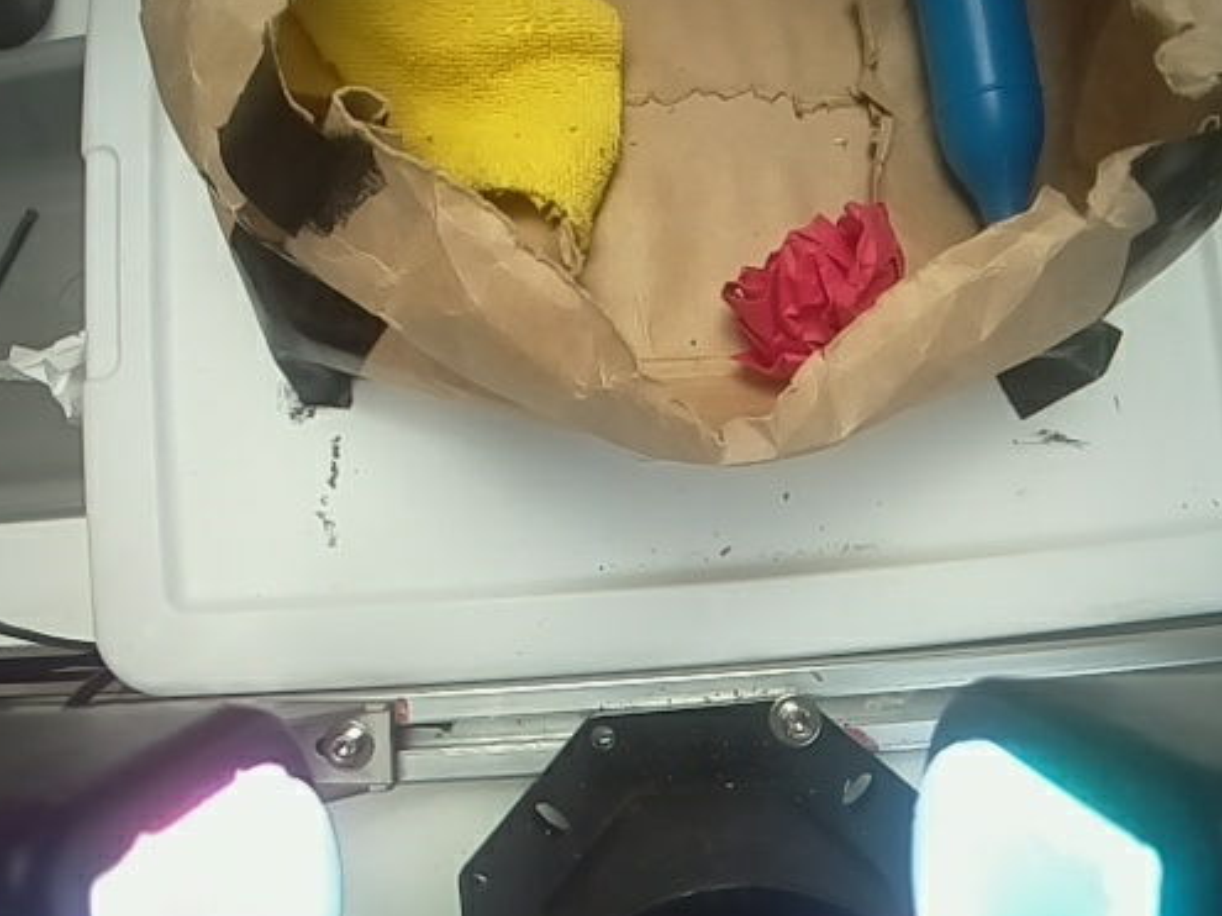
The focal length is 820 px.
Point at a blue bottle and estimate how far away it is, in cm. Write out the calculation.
Pixel: (981, 65)
Opposite edges: (927, 80), (1034, 61)
Span in pixels = √((1034 − 927)² + (80 − 61)²) = 109 px
Physical span ≈ 3.1 cm
Depth = focal length × physical span ÷ span in pixels = 820 × 3.1 ÷ 109 = 23.3 cm
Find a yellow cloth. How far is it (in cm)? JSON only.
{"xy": [475, 48], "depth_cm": 24.7}
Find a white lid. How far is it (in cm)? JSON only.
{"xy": [657, 559], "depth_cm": 25.4}
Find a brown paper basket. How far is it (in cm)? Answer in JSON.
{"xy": [682, 413], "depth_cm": 12.9}
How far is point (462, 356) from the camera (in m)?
0.159
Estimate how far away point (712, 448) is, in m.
0.131
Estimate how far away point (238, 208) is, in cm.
15.5
